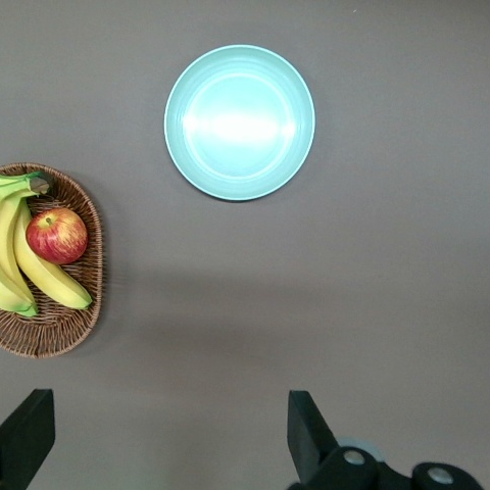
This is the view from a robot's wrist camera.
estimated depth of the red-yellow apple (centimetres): 51
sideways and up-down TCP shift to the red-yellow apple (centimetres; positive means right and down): [-17, -5]
